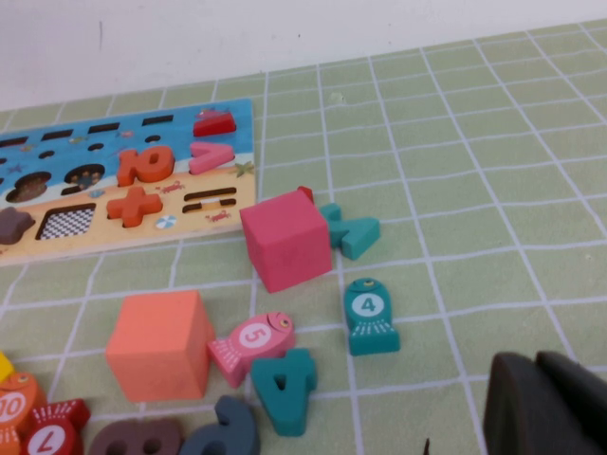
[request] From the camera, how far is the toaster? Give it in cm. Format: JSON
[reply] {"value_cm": null}
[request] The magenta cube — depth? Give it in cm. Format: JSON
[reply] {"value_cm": 30.5}
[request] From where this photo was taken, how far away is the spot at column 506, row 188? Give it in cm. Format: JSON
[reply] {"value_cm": 38.2}
